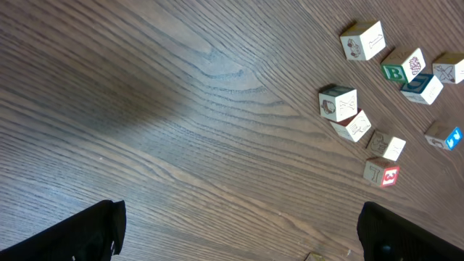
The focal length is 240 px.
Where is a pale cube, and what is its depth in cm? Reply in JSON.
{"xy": [363, 38], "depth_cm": 24.2}
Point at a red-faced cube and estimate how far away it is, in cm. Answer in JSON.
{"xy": [382, 170], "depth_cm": 32.7}
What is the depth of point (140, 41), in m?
0.200
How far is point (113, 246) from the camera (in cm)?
9.6
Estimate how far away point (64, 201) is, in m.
0.219
